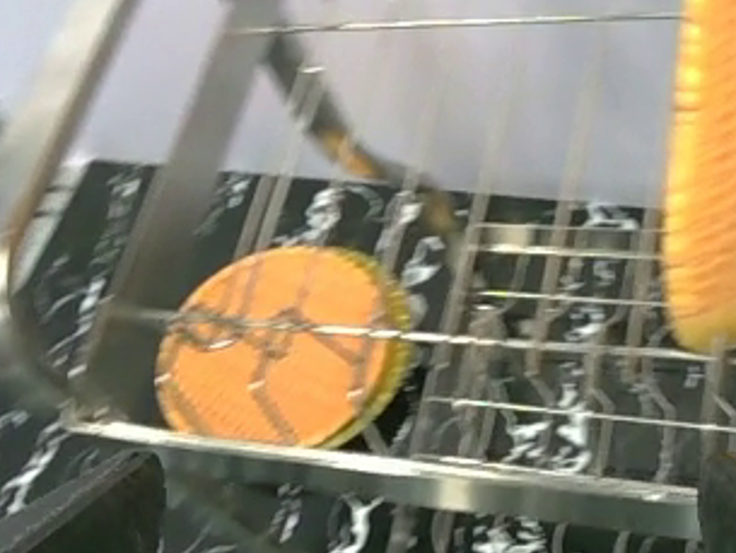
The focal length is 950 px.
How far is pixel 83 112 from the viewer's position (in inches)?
12.05

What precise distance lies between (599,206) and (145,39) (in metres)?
0.361

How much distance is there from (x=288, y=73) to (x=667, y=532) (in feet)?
0.885

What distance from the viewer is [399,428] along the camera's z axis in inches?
26.43

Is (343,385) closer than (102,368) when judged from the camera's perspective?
No

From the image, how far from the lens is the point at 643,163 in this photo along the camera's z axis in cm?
65.2

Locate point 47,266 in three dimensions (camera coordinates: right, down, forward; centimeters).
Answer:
(-28.9, -0.7, 88.1)

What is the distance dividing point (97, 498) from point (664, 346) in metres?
0.559

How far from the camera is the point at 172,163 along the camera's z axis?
343 millimetres

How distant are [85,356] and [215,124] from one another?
10.4cm

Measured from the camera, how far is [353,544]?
0.636 metres

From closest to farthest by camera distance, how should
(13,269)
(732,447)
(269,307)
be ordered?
(13,269) → (732,447) → (269,307)

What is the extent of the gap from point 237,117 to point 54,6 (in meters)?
0.417

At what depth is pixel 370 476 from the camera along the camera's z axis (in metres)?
0.257

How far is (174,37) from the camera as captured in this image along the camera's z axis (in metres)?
0.714

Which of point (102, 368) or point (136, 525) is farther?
point (102, 368)

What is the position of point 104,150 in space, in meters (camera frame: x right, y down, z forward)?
(-0.245, -0.116, 0.918)

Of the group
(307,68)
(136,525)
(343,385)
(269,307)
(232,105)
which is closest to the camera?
(136,525)

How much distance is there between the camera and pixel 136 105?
819 mm

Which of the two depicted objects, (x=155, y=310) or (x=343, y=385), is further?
(x=343, y=385)

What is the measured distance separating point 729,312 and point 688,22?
0.142 meters

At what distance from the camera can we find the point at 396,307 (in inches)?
27.45

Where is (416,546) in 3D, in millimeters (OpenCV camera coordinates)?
(32, 181, 619)
